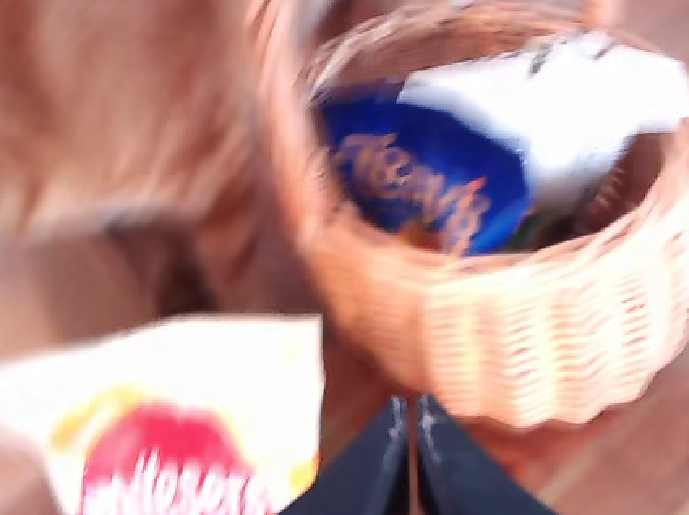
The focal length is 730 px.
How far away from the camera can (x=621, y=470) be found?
33.3cm

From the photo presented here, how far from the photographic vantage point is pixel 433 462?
104mm

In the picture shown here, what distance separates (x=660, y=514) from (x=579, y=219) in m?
0.13

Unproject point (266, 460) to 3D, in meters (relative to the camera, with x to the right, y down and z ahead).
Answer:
(-0.031, 0.080, 0.292)

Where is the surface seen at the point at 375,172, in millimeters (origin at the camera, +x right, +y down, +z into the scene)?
(13, -35, 298)

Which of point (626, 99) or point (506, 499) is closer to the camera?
point (506, 499)

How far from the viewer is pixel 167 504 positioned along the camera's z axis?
299mm

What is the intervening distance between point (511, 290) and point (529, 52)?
10.6 centimetres

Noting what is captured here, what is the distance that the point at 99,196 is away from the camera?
13.44 inches

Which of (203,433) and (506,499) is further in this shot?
(203,433)

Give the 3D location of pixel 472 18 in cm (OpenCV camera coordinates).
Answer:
(6.8, -12.7, 38.7)

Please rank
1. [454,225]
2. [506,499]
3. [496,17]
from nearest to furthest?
[506,499]
[454,225]
[496,17]

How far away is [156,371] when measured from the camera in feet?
0.96

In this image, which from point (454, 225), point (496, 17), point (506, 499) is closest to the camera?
point (506, 499)

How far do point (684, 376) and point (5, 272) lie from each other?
338 millimetres

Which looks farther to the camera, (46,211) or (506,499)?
(46,211)

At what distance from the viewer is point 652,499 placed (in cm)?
32.1

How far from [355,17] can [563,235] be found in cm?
20.1

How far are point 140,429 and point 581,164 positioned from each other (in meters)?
0.21

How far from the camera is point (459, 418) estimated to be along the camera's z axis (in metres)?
0.37

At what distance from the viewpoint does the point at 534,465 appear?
1.130 ft

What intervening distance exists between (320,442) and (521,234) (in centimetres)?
15.6

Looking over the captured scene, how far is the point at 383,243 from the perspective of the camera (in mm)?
297
